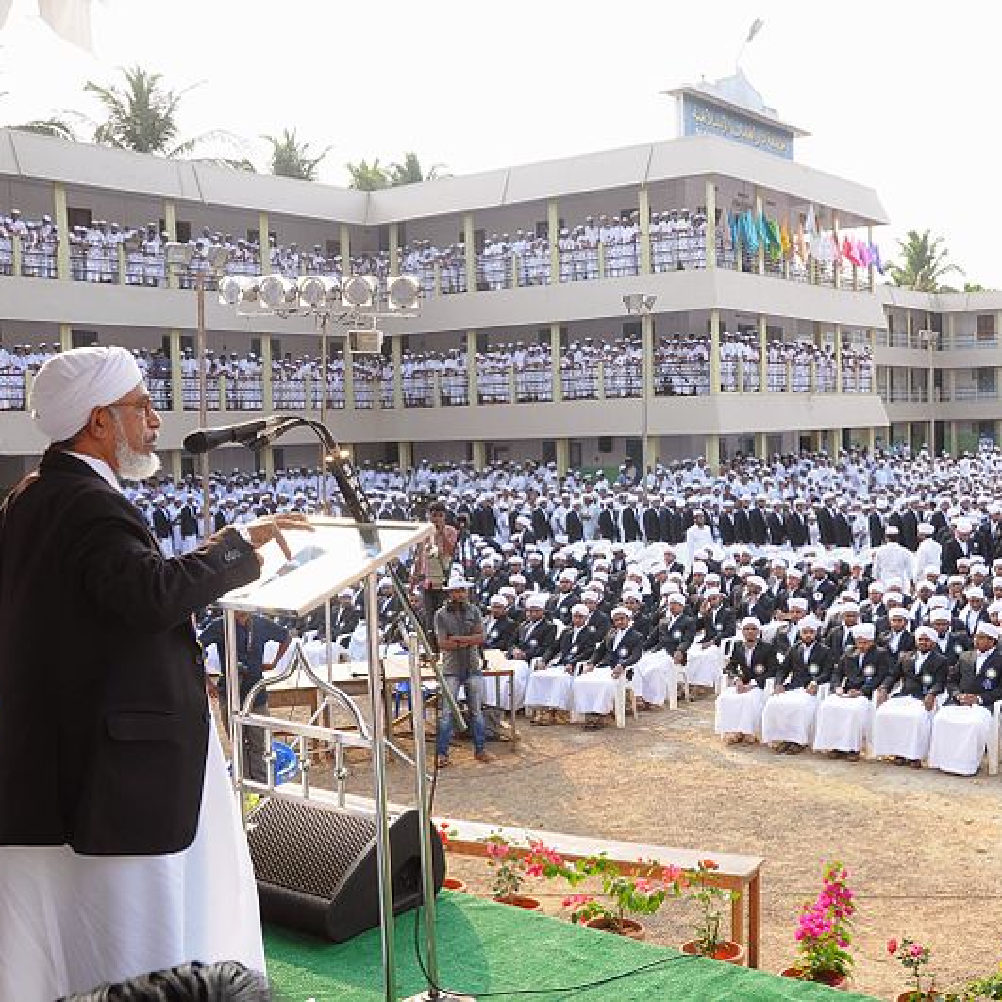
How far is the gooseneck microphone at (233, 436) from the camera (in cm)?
295.4
